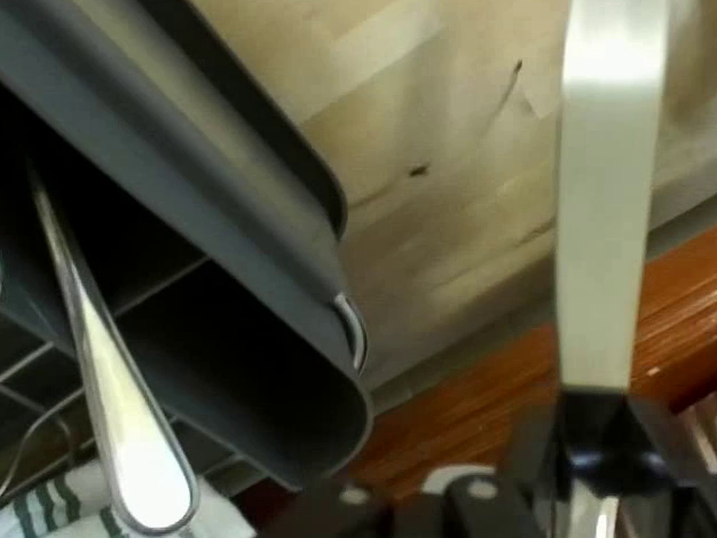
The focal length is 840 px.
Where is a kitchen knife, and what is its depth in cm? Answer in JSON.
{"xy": [609, 176], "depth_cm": 13.9}
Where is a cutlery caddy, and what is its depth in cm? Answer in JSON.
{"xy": [157, 187], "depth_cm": 21.3}
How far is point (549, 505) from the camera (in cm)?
12.3
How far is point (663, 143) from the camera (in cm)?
45.0
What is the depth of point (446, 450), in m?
0.34
